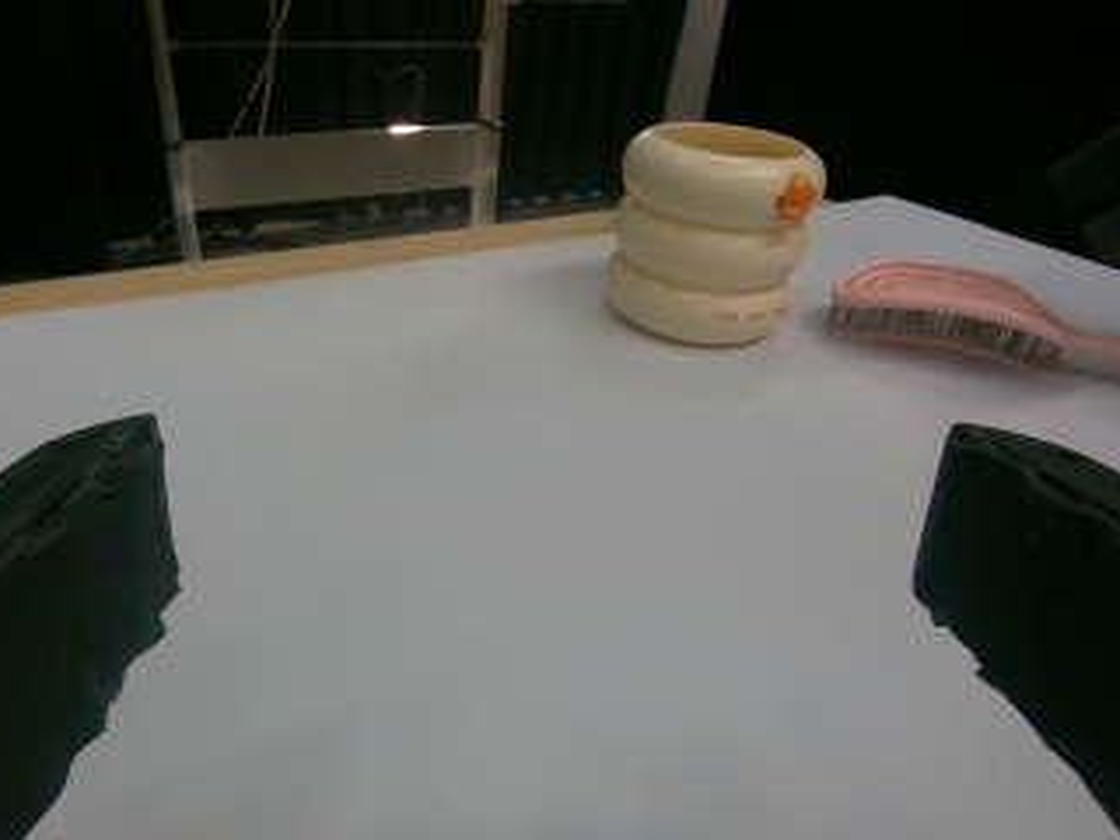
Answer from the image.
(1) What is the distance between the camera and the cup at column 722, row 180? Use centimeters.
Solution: 36.3 centimeters
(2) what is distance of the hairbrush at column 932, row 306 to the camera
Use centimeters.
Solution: 40.3 centimeters
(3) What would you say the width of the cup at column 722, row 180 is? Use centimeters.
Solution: 9.9 centimeters
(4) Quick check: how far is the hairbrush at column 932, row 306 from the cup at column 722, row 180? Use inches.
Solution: 5.6 inches
